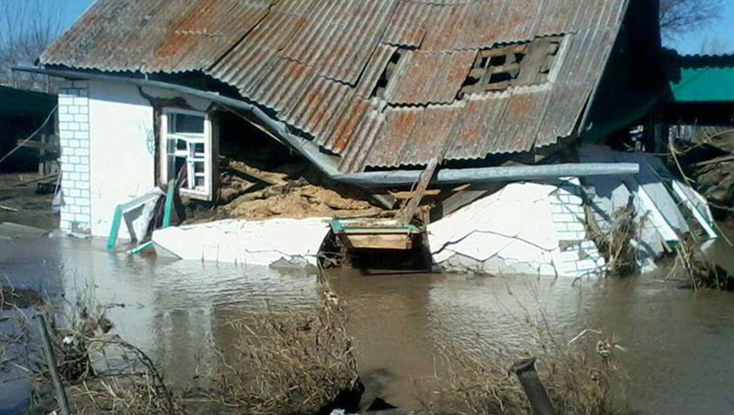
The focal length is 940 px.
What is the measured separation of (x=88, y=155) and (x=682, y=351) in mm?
11248

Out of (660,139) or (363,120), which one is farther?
(660,139)

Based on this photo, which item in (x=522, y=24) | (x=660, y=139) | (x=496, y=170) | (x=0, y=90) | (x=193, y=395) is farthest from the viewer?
(x=0, y=90)

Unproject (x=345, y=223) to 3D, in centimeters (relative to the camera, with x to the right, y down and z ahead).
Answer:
(-29, 22, 1274)

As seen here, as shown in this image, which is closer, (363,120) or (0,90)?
(363,120)

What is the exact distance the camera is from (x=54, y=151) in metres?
22.9

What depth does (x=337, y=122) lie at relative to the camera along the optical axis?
47.3 feet

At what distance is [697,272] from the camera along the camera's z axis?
451 inches

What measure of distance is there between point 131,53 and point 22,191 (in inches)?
408

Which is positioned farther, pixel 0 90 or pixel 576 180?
pixel 0 90

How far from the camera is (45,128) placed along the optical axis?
2830 cm

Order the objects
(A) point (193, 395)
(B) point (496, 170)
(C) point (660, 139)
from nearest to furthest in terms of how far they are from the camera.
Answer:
(A) point (193, 395)
(B) point (496, 170)
(C) point (660, 139)

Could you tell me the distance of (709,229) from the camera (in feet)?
54.4

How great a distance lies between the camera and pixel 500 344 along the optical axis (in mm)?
8500

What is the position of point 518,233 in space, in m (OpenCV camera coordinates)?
(2.04, 0.35, 12.54)

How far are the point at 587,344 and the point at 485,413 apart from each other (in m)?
2.18

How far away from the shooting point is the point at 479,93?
47.0 feet

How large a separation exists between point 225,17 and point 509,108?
17.6 ft

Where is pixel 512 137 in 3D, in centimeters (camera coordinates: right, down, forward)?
(205, -99, 1316)

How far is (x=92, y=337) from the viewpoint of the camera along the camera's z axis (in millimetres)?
7039

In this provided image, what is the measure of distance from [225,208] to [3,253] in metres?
3.41

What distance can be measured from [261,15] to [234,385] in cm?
1053

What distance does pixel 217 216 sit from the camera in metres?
15.0
